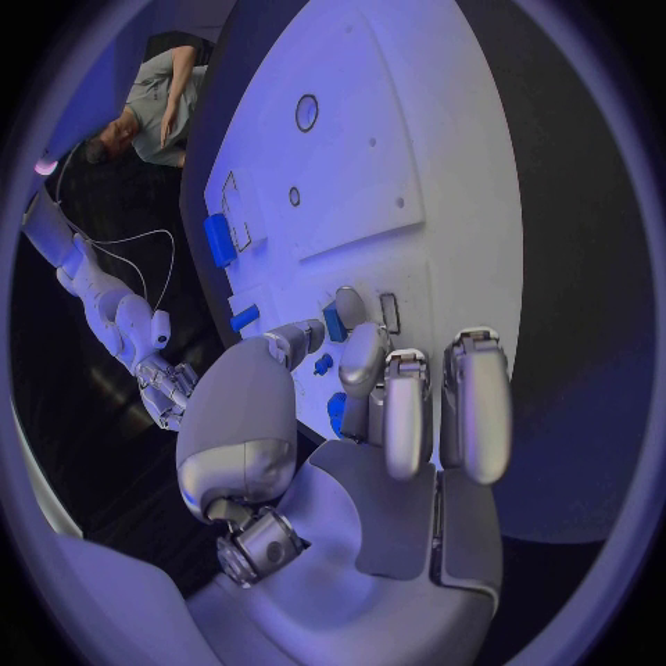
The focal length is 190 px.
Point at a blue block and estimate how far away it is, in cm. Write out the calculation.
Location: (215, 228)
Opposite edges: (213, 216), (227, 265)
Size in the image = sqrt((227 - 213)^2 + (265 - 216)^2) = 51 px
True size: about 6.2 cm
Depth = focal length * true size / size in the image = 190 * 6.2 / 51 = 23.1 cm
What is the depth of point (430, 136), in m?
0.068
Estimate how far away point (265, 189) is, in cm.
15.6
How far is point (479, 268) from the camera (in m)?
0.080
